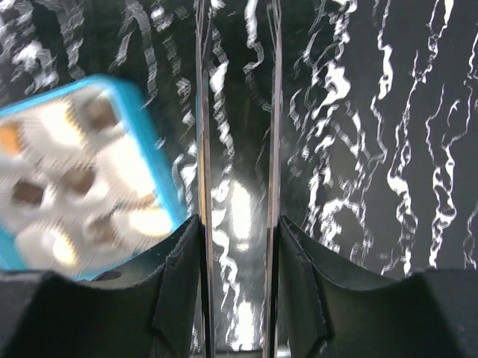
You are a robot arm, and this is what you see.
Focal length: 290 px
the chocolate seen at (28, 193) horizontal side vs hand: left
